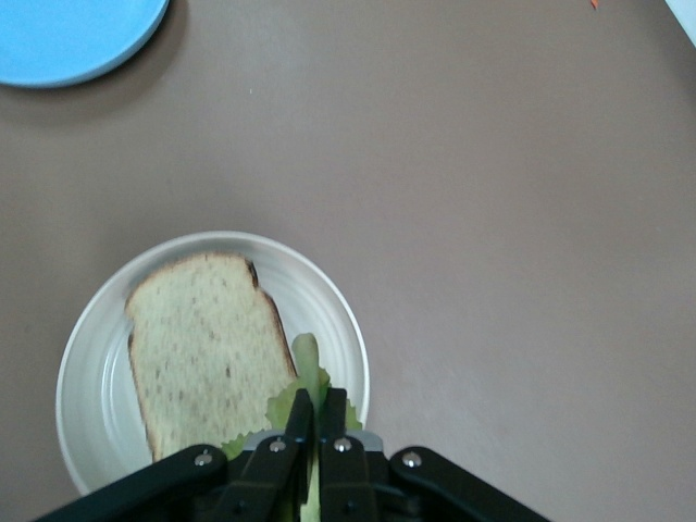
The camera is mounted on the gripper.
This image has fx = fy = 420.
<question>Compare the lettuce leaf at 307,382 with the surface at 30,91: which one is closer to the camera? Use a full sentence.</question>
<answer>The nearer to the camera, of the lettuce leaf at 307,382 and the surface at 30,91, is the lettuce leaf at 307,382.</answer>
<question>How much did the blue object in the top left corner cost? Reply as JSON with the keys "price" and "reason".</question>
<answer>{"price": null, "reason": "The photo doesn't show what it cost, so I can't tell."}</answer>
<question>Tell me which of the surface at 124,487 and the surface at 103,97 is more distant from the lens. Use a full sentence.</question>
<answer>Between the surface at 124,487 and the surface at 103,97, the greater distance from the camera belongs to the surface at 103,97.</answer>
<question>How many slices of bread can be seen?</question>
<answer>There is one slice of bread in view.</answer>
<question>Is the surface at 124,182 set back farther from the camera than the surface at 139,438?</question>
<answer>yes</answer>
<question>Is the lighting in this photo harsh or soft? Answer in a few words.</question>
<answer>Soft, with faint shadows.</answer>
